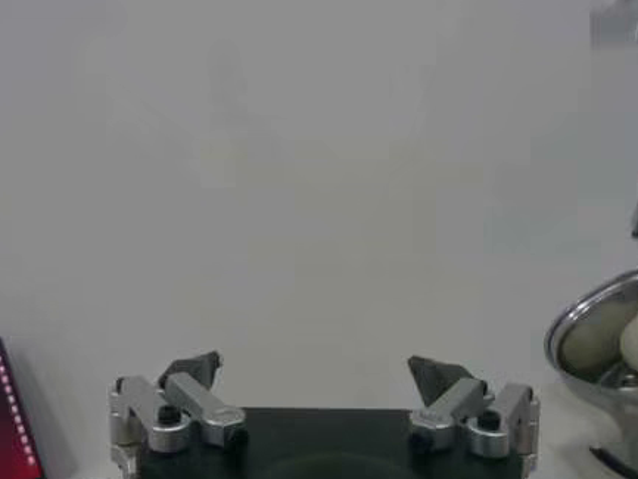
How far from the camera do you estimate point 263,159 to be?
727mm

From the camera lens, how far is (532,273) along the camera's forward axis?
694mm

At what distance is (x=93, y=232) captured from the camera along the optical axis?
77.0 centimetres

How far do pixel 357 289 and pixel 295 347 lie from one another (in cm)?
13.1

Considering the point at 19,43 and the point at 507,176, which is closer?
the point at 507,176

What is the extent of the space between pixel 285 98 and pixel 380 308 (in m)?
0.342

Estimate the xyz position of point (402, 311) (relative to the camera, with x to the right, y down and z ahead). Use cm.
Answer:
(12.3, 10.6, 72.0)

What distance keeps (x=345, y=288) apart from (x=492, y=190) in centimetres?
25.1

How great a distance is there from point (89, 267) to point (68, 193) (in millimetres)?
125

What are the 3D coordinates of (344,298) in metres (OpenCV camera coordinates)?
(0.037, 0.088, 0.729)

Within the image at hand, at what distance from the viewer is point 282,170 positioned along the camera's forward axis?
0.725 meters

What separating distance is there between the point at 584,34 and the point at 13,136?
34.32 inches

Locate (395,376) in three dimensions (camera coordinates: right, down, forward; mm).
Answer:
(114, 205, 728)

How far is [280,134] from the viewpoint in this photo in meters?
0.722

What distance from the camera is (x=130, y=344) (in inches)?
30.54

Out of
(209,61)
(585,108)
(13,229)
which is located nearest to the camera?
(585,108)

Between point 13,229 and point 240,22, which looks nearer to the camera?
point 240,22

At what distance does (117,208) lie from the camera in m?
0.762

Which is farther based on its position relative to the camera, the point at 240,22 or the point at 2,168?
the point at 2,168

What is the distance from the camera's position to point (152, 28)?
28.92 inches

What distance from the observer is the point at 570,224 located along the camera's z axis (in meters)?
0.681

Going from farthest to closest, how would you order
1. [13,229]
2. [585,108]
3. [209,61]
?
[13,229] → [209,61] → [585,108]

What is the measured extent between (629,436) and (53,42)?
886 millimetres
